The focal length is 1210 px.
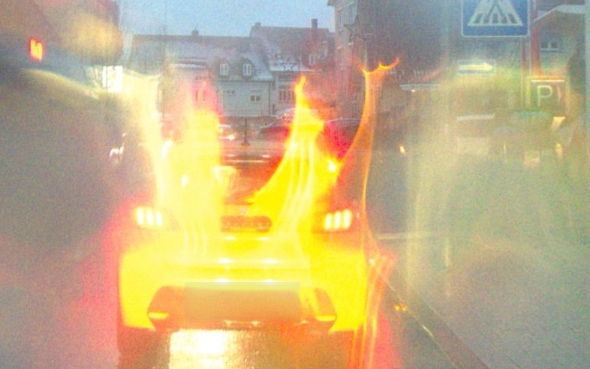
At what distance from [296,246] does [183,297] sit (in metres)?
0.78

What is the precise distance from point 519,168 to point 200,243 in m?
17.6

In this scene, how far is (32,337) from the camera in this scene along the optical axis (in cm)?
892

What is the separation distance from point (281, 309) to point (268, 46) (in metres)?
1.58

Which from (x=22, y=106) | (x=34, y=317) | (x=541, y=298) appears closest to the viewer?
(x=34, y=317)

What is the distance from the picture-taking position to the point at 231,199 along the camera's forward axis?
7792mm

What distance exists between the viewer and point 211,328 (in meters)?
7.62

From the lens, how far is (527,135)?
965 inches

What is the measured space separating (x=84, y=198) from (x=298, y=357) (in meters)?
30.1

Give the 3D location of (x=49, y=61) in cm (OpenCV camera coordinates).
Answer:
(-978, -463, 4780)

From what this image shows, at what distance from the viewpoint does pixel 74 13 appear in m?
75.9

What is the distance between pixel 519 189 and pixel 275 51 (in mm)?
17711

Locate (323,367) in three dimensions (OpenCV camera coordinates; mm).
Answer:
(174, 1087, 7641)

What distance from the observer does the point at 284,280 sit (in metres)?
7.64

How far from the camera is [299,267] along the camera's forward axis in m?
7.70

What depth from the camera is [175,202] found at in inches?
302

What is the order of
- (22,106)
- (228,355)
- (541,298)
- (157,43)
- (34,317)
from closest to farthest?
(228,355) → (34,317) → (541,298) → (22,106) → (157,43)

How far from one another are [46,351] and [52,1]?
69.7 metres

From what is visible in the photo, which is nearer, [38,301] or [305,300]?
[305,300]

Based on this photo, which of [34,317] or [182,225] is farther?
[34,317]

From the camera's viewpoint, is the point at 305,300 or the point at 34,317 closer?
the point at 305,300

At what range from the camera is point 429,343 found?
914 centimetres

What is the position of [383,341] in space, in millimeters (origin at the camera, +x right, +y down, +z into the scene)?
(553, 942, 7716)
